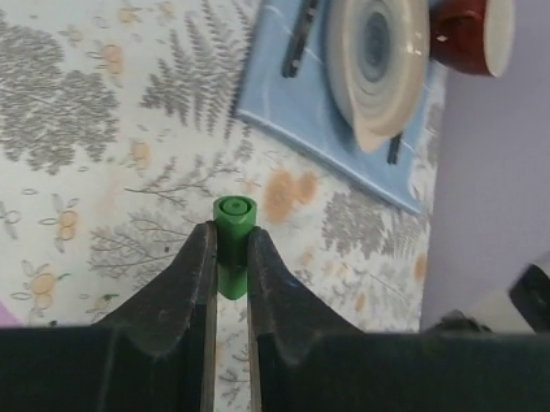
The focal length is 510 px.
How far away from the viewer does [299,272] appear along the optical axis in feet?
1.55

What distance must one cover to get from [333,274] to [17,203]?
0.34 metres

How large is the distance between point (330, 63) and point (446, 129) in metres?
0.38

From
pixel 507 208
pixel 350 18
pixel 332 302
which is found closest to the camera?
pixel 350 18

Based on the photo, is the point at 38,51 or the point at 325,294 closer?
the point at 38,51

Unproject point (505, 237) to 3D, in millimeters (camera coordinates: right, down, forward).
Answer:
(314, 42, 722)

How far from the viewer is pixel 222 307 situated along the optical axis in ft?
1.28

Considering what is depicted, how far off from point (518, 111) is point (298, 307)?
71.0 cm

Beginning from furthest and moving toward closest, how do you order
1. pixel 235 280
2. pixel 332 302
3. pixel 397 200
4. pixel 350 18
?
1. pixel 397 200
2. pixel 332 302
3. pixel 350 18
4. pixel 235 280

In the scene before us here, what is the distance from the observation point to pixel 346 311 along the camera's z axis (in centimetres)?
56.2

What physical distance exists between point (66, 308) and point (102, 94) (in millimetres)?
122

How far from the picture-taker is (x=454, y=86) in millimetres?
748

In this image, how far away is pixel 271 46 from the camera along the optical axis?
381mm

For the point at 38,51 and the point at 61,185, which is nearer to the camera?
the point at 38,51

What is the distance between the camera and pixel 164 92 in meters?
0.31

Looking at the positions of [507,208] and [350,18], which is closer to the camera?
[350,18]

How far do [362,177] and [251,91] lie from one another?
7.10 inches

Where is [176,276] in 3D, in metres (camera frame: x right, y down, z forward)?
(-0.020, 0.014, 0.102)

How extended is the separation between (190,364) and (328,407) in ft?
0.12

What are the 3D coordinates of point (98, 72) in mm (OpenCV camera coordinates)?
(-98, -74, 273)

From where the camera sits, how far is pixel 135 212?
310 millimetres

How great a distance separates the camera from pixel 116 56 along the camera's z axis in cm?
28.1

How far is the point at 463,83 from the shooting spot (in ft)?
2.43
